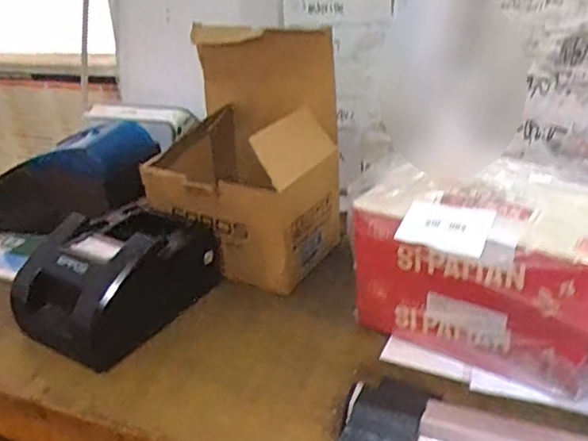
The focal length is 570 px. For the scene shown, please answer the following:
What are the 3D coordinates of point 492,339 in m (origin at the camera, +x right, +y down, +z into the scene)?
(0.145, 0.087, 0.418)

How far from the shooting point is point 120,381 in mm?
445

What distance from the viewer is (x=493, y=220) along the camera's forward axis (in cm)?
38.4

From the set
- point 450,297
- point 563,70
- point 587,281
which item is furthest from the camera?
point 563,70

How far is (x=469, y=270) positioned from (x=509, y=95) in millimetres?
288

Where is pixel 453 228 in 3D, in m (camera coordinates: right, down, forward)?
(0.109, 0.005, 0.390)

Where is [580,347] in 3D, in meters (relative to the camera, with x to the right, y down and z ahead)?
(0.189, 0.084, 0.379)

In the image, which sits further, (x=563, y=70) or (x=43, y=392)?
(x=563, y=70)

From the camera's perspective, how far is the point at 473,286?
15.81 inches

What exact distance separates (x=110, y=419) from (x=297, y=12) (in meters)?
0.477

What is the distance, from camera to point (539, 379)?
0.408 meters

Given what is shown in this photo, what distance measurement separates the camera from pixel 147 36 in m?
0.885

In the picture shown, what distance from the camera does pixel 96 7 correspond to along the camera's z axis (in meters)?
0.784

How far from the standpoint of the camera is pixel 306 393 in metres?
0.430

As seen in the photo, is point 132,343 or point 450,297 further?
point 132,343

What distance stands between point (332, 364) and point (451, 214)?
152 mm

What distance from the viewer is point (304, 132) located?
1.776 ft

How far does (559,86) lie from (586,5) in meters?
0.079

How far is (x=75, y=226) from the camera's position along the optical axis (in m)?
0.508

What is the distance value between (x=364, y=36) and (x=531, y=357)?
39.4 cm

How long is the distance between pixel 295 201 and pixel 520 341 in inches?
8.56

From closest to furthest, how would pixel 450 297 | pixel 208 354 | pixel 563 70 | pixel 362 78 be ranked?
pixel 450 297 < pixel 208 354 < pixel 563 70 < pixel 362 78

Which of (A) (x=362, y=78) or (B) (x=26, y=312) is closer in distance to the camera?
(B) (x=26, y=312)
